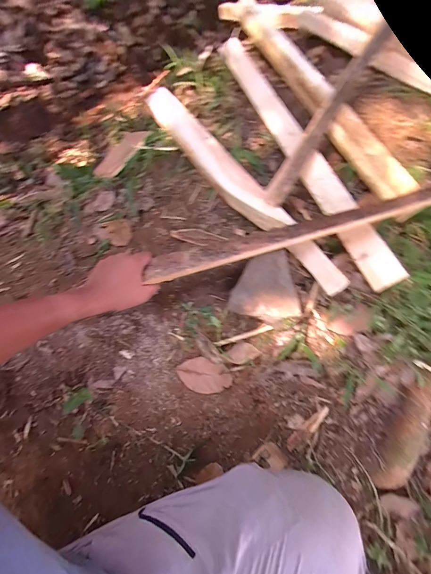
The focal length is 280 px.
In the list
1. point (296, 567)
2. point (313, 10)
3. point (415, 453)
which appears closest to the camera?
point (296, 567)

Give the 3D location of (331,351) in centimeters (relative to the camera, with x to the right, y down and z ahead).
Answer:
(22.5, 12.6, 55.0)

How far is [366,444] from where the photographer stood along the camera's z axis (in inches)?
21.03

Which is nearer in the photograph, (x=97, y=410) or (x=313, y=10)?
(x=97, y=410)

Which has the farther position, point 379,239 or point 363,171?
point 363,171

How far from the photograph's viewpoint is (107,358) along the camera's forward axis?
0.536 m

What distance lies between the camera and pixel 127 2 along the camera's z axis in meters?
1.787

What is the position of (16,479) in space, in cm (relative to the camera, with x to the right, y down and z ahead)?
(-33.4, 32.2, 47.7)

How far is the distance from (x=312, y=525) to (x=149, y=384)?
33.1 centimetres

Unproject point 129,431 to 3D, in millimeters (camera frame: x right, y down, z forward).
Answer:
(-159, 268, 525)

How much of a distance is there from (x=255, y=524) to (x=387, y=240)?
1.756 feet

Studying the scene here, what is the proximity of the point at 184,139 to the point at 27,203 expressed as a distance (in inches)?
26.43

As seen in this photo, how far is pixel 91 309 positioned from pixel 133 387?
0.169 m

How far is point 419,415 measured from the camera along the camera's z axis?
49.1 centimetres

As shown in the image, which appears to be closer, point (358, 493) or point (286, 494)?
point (286, 494)

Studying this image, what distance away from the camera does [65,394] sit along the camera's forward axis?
517 mm

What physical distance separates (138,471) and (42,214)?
786 millimetres

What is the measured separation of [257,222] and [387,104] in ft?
1.254

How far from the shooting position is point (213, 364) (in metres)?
0.535

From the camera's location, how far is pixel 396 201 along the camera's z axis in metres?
0.500

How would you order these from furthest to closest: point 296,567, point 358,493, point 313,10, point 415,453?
point 313,10 → point 358,493 → point 415,453 → point 296,567

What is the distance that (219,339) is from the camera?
54.5 centimetres

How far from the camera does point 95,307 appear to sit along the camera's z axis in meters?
0.472
